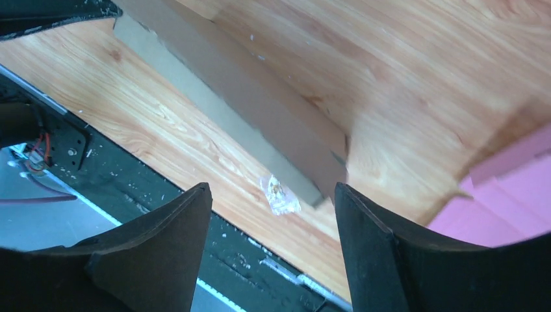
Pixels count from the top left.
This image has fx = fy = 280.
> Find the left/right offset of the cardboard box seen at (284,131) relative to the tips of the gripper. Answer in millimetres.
right by 13
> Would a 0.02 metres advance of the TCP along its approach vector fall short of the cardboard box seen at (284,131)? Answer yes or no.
yes
